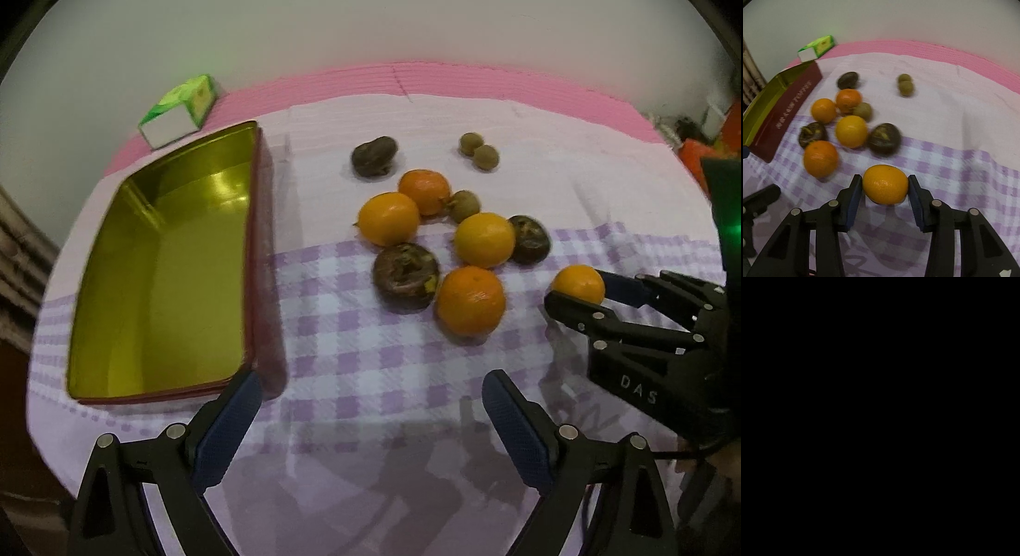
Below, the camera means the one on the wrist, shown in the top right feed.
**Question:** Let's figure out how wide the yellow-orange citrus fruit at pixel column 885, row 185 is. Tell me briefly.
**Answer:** I'd put it at 1.5 inches.

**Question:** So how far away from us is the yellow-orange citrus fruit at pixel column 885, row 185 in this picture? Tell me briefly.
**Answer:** I'd estimate 3.8 inches.

